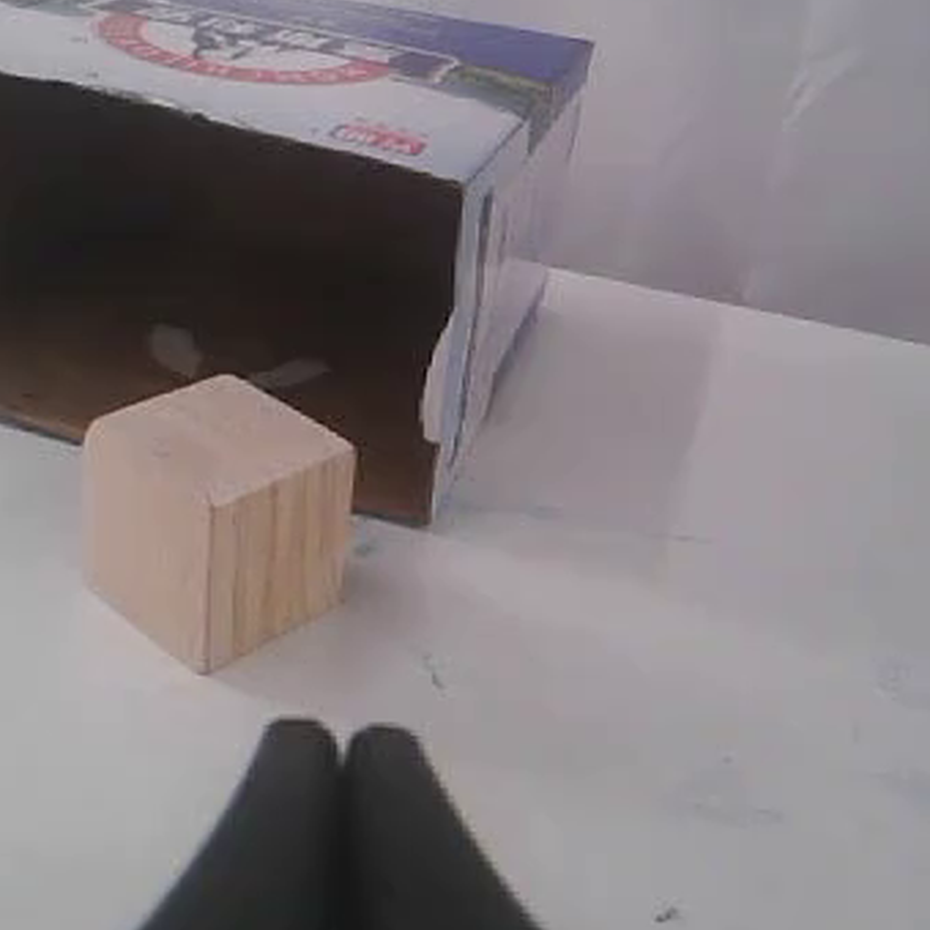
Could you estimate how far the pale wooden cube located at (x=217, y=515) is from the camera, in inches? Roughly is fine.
15in, roughly.

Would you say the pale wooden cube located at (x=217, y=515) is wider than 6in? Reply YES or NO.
NO.

